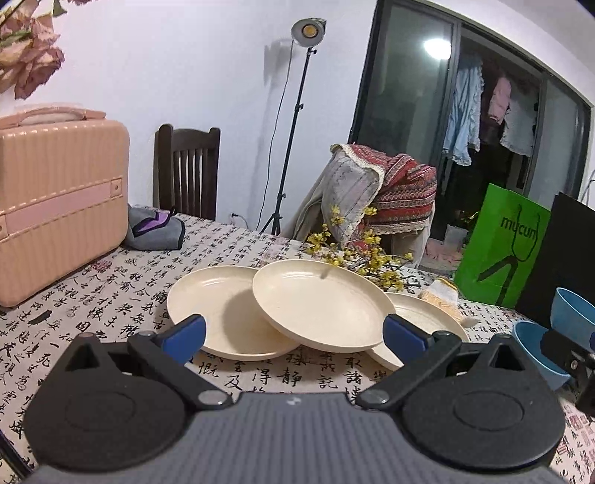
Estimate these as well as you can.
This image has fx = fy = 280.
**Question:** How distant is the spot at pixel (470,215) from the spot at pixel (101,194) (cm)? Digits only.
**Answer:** 411.1

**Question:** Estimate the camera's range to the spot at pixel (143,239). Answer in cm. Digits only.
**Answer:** 48.7

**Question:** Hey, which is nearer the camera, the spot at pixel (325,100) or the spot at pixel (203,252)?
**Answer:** spot at pixel (203,252)

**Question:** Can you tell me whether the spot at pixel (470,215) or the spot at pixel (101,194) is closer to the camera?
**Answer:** spot at pixel (101,194)

